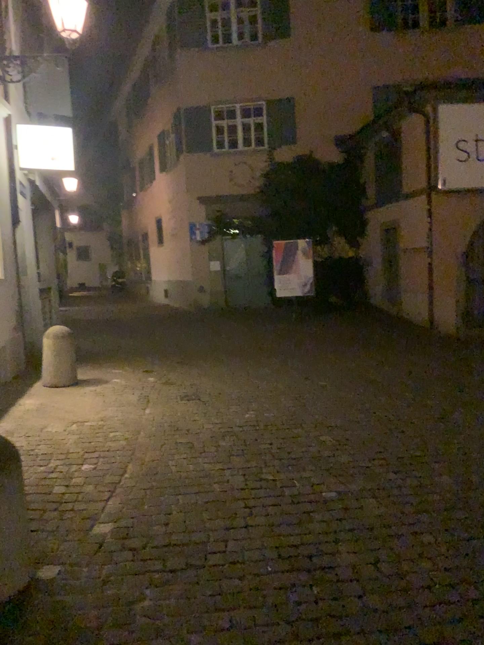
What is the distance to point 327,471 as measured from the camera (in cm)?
368

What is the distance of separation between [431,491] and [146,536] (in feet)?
5.84

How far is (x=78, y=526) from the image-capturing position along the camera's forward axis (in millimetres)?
2916

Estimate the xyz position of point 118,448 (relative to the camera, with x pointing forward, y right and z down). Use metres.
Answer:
(4.09, -0.93, 1.02)

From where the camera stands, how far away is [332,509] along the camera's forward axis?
3123mm

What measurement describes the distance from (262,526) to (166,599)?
77cm

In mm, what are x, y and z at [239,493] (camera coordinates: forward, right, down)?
(3328, -9, 1108)

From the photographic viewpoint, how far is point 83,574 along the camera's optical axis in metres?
2.48

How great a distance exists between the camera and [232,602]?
89.4 inches

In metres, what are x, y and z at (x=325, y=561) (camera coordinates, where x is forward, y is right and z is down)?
(2.57, 0.40, 1.18)

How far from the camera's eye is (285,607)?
2240 mm

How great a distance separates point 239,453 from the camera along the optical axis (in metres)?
4.00

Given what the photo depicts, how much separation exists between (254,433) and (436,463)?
1419 millimetres

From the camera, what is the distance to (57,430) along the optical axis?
452 cm

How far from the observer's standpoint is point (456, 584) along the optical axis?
2424 millimetres
